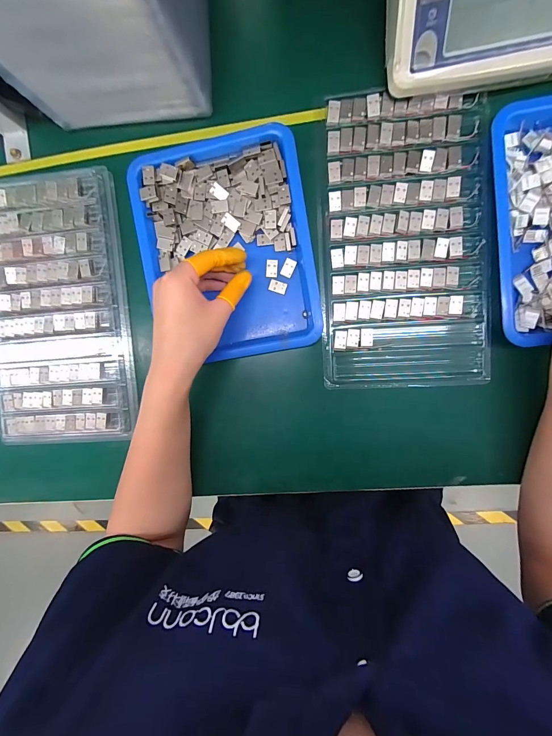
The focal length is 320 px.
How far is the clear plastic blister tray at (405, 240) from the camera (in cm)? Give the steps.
Edges: (407, 98), (407, 387)
Actual span ≈ 28.9 cm
Apparent span = 387 - 98 = 289 px
Distance from the camera = focal length · actual span / apparent span = 320 · 28.9 / 289 = 32.0 cm
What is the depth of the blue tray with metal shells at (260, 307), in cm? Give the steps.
Edges: (207, 138), (245, 356)
Actual span ≈ 22.6 cm
Apparent span = √((245 - 207)² + (356 - 138)²) = 221 px
Distance from the camera = focal length · actual span / apparent span = 320 · 22.6 / 221 = 32.7 cm
